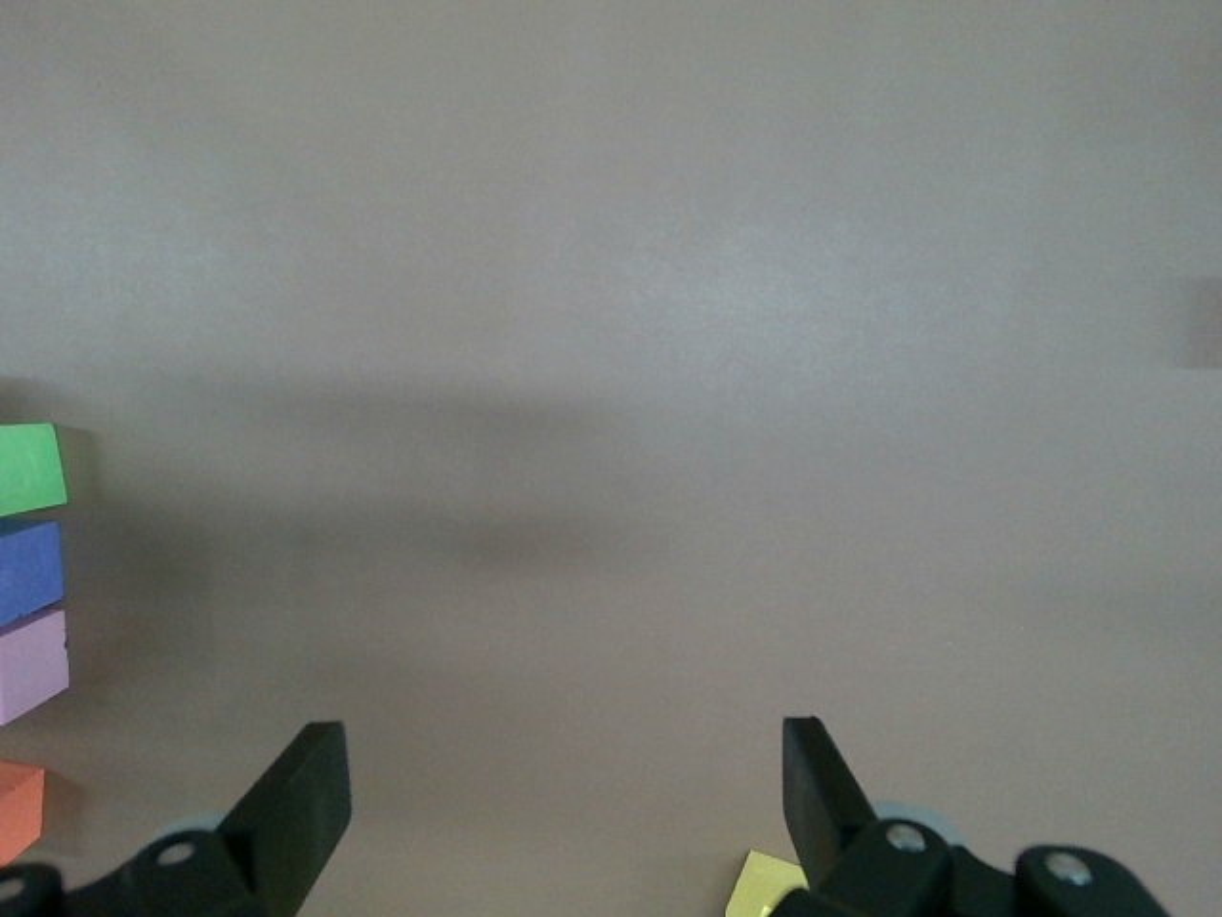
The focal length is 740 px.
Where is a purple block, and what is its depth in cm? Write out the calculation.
Position in the image: (31, 568)
Opposite edges: (31, 520), (31, 612)
Span in the image = 612 - 520 = 92 px
Real span ≈ 6.5 cm
Depth = focal length · real span / span in the image = 740 · 6.5 / 92 = 52.3 cm
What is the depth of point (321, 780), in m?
0.14
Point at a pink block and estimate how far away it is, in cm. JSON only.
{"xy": [31, 640], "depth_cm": 51.7}
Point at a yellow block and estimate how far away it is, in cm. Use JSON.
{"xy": [766, 879], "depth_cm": 54.9}
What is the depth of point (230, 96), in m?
0.49
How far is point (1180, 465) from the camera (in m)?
0.51
